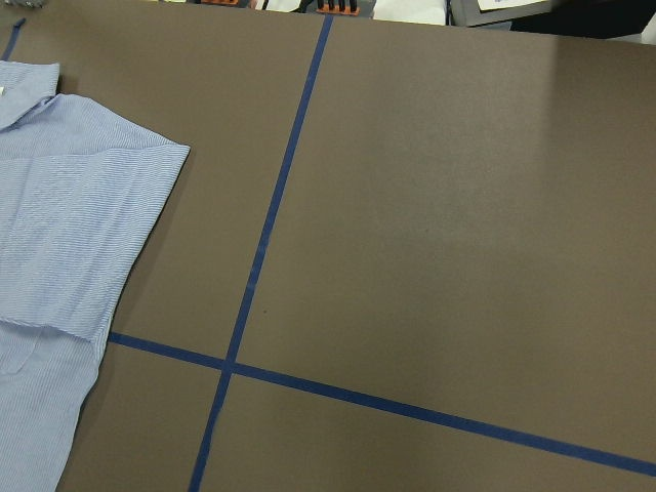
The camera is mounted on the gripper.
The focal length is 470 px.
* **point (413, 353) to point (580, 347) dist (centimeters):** 14.1
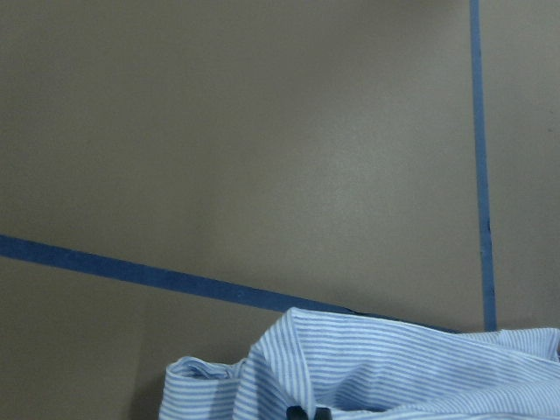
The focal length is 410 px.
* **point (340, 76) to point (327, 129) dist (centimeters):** 4.7
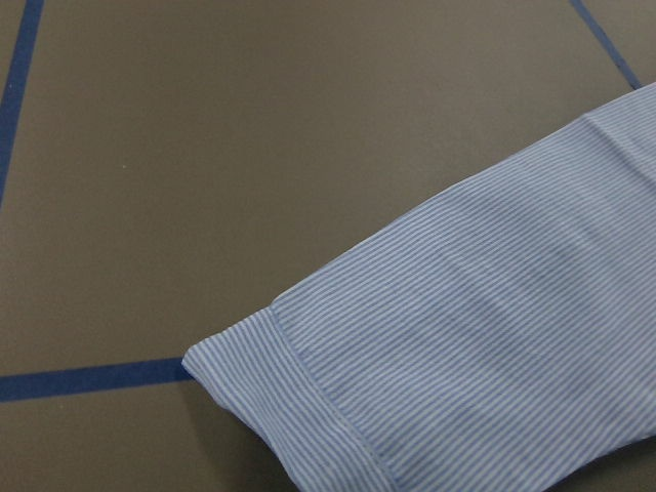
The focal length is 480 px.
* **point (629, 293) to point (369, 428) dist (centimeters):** 15.5
